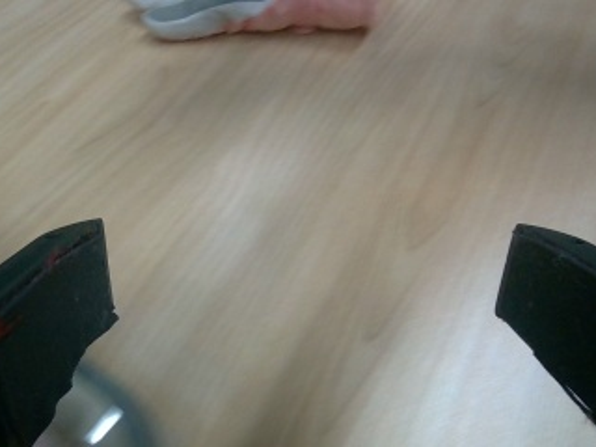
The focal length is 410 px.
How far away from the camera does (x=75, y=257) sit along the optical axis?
73 millimetres

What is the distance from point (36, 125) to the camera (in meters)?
0.28

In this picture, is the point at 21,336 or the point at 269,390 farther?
the point at 269,390

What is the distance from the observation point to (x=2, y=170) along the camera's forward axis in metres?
0.26

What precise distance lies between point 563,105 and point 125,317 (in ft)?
1.04

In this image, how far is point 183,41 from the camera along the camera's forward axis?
0.33m

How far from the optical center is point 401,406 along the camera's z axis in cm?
19.3

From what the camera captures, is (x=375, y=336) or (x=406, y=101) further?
(x=406, y=101)

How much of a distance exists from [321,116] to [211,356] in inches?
6.93

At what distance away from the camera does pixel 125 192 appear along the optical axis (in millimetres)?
252

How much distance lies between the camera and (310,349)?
0.20 meters

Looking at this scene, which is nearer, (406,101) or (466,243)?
(466,243)

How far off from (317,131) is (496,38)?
0.17 m

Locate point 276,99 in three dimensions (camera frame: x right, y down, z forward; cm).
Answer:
(-1.6, -9.0, 29.4)

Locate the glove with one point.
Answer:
[244,15]

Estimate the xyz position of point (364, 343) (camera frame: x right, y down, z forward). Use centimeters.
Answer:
(3.3, 6.1, 20.7)

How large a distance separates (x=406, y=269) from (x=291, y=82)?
0.16 m

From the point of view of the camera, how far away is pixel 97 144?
0.27 meters
